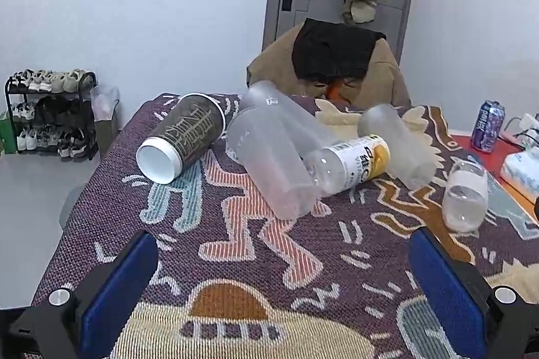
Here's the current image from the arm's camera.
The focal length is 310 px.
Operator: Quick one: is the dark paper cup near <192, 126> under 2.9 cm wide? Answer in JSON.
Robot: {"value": false}
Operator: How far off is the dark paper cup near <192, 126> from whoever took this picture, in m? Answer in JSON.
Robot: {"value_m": 0.413}
